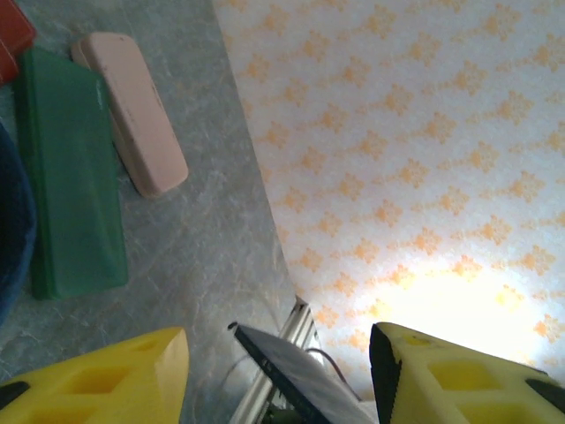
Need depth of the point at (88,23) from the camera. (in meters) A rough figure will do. 0.35
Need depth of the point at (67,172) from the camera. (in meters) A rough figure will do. 0.27
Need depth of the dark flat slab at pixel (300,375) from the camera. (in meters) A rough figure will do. 0.22
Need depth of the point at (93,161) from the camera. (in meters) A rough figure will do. 0.30
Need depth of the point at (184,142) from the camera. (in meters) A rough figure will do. 0.47
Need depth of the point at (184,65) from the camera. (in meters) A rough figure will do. 0.51
